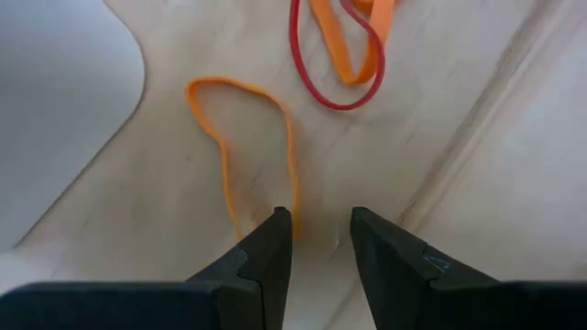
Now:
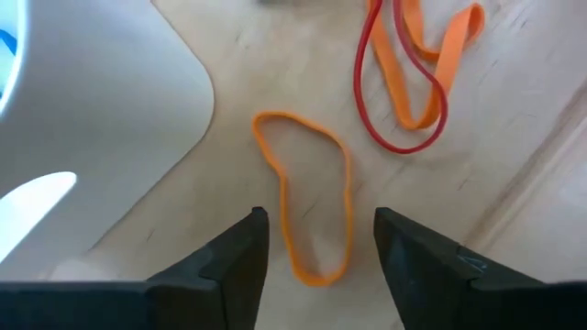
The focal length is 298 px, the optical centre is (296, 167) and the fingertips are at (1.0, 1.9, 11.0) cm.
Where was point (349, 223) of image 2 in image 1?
[295, 192]
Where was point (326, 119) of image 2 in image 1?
[265, 81]
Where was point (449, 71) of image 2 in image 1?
[384, 20]
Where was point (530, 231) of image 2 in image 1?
[475, 181]
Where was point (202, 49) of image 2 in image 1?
[131, 17]
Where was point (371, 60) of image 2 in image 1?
[308, 15]
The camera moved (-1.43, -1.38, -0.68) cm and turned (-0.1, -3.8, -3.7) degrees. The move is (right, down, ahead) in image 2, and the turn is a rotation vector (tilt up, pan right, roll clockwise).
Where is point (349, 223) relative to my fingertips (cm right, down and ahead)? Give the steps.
Same point in image 1: (295, 192)
Lens distortion: small
Without the rotation = (295, 192) rotated by (0.1, 3.8, 3.7) degrees = (313, 192)
Parallax in x = 313 - 349 = -36 px
Pixels from centre = 313 - 296 = 17 px
Depth = (focal length * move right - pixels from centre * move ahead) / parallax = (298 * (-1.43) - 17 * (-0.68)) / (-36) = (-426.14 - (-11.56)) / (-36) = -414.58 / (-36) = 11.5 cm
Right of the camera = (x - centre x) * depth / focal length = (349 - 296) * 11.5 / 298 = 2.0 cm
Down from the camera = (y - centre y) * depth / focal length = (223 - 167) * 11.5 / 298 = 2.2 cm
Offset = (right, down, depth) - fingertips = (2.0, 2.2, 11.5) - (1.0, 1.9, 11.0) = (1.0, 0.3, 0.5) cm
Between the fingers? yes
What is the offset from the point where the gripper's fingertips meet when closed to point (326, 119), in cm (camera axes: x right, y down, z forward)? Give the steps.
Same point in image 1: (265, 81)
Lens distortion: small
Without the rotation = (265, 81) rotated by (0.1, 3.8, 3.7) degrees = (290, 80)
Parallax in y = 80 - 119 = -39 px
Pixels from centre = 80 - 167 = -87 px
Depth = (focal length * move down - pixels from centre * move ahead) / parallax = (298 * (-1.38) - (-87) * (-0.68)) / (-39) = (-411.24 - 59.16) / (-39) = -470.4 / (-39) = 12.1 cm
Right of the camera = (x - centre x) * depth / focal length = (326 - 296) * 12.1 / 298 = 1.2 cm
Down from the camera = (y - centre y) * depth / focal length = (119 - 167) * 12.1 / 298 = -1.9 cm
Offset = (right, down, depth) - fingertips = (1.2, -1.9, 12.1) - (1.0, 1.9, 11.0) = (0.2, -3.8, 1.1) cm
Between the fingers? no
